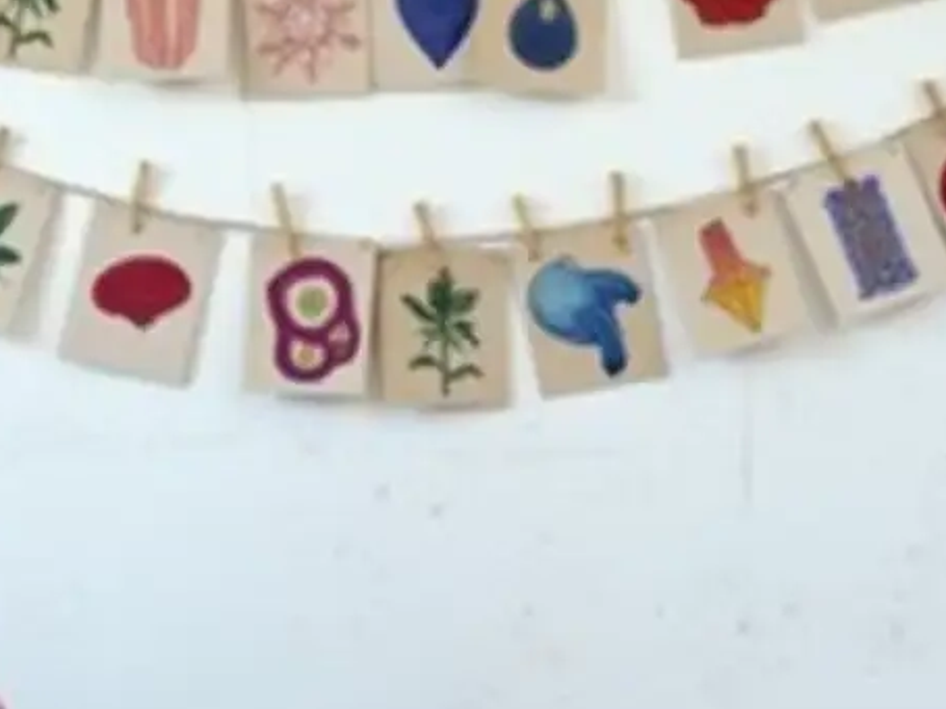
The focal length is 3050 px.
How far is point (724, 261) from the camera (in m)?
3.414
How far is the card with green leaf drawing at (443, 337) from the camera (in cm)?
342.2
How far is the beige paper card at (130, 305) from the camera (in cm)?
343.8
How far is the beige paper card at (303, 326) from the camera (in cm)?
342.2
